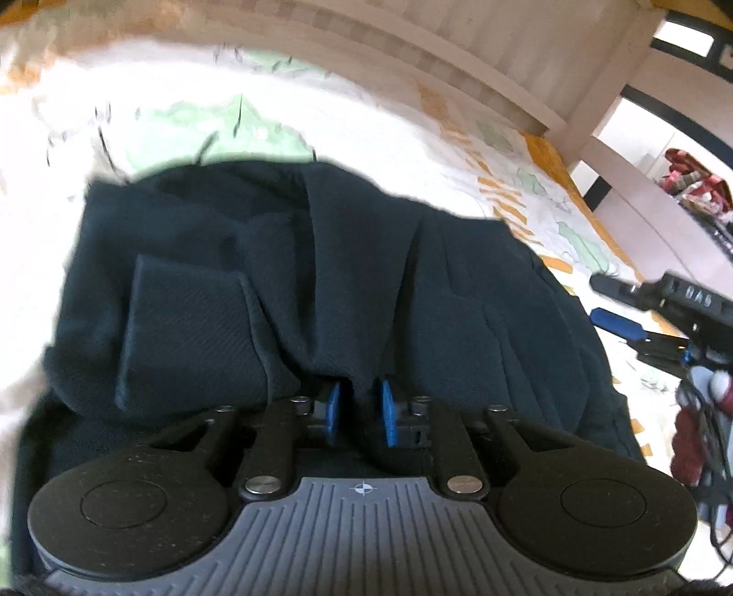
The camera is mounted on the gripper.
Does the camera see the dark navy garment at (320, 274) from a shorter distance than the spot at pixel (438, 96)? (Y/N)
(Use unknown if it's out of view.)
Y.
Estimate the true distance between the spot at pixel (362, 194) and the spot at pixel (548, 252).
Approximately 12.5 inches.
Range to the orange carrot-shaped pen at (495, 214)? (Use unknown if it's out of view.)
unknown
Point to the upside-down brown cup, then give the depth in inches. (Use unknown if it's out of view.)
unknown
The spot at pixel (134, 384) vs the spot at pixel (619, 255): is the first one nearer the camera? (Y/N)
Y.
